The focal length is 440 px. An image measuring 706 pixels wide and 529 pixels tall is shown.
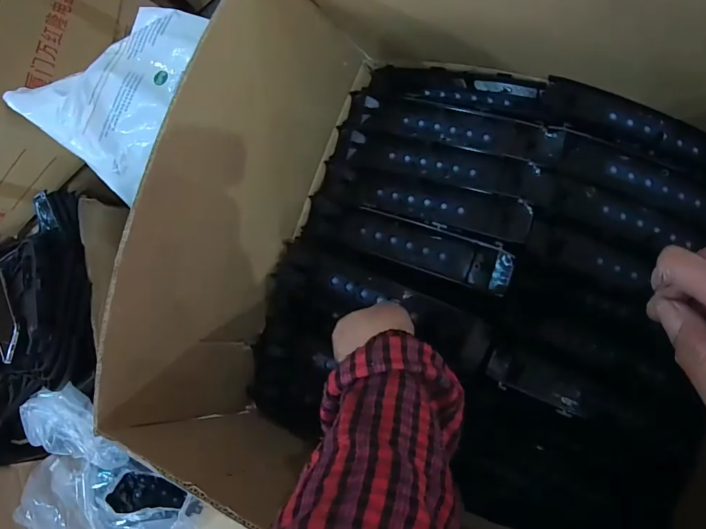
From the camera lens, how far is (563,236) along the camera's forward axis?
1.431ft

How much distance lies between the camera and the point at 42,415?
47.1 centimetres

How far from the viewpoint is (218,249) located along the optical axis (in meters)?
0.444

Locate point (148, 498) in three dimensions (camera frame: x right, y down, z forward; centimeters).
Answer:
(-33.9, 36.5, 58.5)

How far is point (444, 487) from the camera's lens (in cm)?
21.6

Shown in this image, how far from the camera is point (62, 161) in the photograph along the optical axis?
549 mm

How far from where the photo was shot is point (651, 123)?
1.326 ft

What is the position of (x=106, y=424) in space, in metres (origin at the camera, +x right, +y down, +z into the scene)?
(-0.241, 0.144, 0.356)

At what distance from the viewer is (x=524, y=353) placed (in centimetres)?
42.6

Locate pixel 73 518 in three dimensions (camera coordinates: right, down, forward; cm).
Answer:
(-51.7, 43.0, 57.9)

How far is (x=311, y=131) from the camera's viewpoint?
0.530 metres

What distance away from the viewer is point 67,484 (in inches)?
24.12

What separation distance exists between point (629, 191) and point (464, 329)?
25.3cm

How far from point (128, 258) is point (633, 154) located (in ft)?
1.724

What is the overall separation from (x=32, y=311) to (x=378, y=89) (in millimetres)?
565
